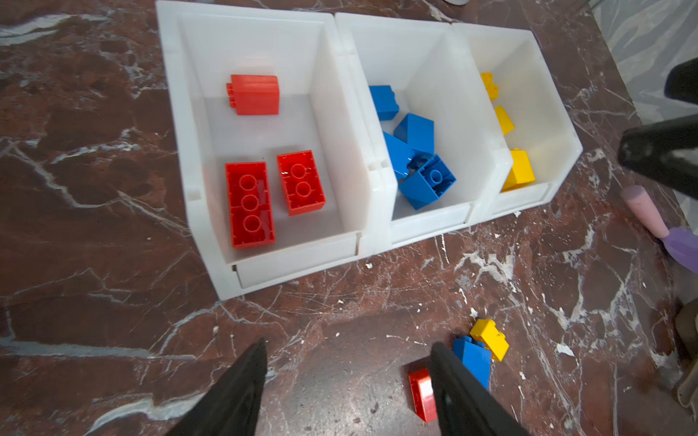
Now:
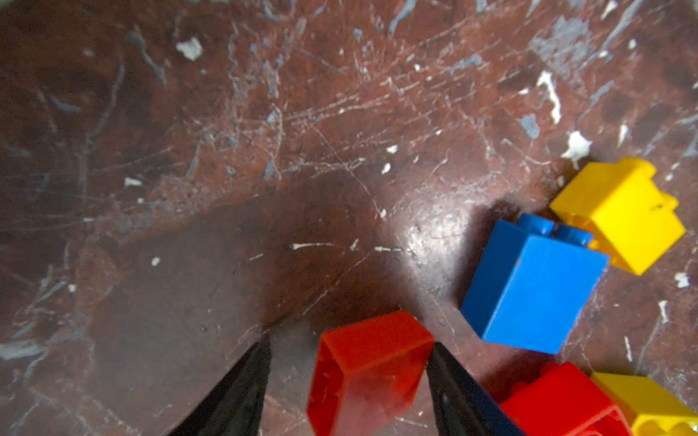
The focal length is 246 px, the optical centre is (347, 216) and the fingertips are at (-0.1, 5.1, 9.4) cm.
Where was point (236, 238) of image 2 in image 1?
[368, 329]
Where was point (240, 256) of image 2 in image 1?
[368, 336]
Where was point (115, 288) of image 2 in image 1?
[318, 344]
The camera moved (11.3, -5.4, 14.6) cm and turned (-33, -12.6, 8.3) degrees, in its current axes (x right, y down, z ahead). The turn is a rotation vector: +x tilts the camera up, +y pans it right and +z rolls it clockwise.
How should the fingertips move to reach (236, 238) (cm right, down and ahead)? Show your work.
Match in image 1: (368, 329)
Lens distortion: small
Without the rotation = (368, 329) rotated by (33, 12.6, -8.3) degrees = (427, 173)
Shift in x = 427 − 236 = 191 px
Pixels from centre = 427 − 347 = 80 px
Depth = (focal length × move right − pixels from centre × move ahead) ÷ shift = (246 × 11.3 − 80 × 14.6) ÷ 191 = (2779.8 − 1168) ÷ 191 = 1611.8 ÷ 191 = 8.4 cm
Right of the camera = (x − centre x) × depth ÷ focal length = (236 − 347) × 8.4 ÷ 246 = -3.8 cm
Down from the camera = (y − centre y) × depth ÷ focal length = (238 − 216) × 8.4 ÷ 246 = 0.8 cm
From the fingertips = (right, down, depth) − fingertips = (-3.8, 0.8, 8.4) − (-0.1, 5.1, 9.4) = (-3.7, -4.3, -1.0) cm
Between the fingers? no
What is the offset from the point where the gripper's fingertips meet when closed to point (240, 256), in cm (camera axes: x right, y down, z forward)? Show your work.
Match in image 1: (368, 336)
Lens distortion: small
Without the rotation = (368, 336) rotated by (33, 12.6, -8.3) degrees = (427, 180)
Shift in x = 427 − 240 = 187 px
Pixels from centre = 427 − 347 = 80 px
Depth = (focal length × move right − pixels from centre × move ahead) ÷ shift = (246 × 11.3 − 80 × 14.6) ÷ 187 = (2779.8 − 1168) ÷ 187 = 1611.8 ÷ 187 = 8.6 cm
Right of the camera = (x − centre x) × depth ÷ focal length = (240 − 347) × 8.6 ÷ 246 = -3.7 cm
Down from the camera = (y − centre y) × depth ÷ focal length = (256 − 216) × 8.6 ÷ 246 = 1.4 cm
From the fingertips = (right, down, depth) − fingertips = (-3.7, 1.4, 8.6) − (-0.1, 5.1, 9.4) = (-3.6, -3.7, -0.8) cm
Between the fingers? no
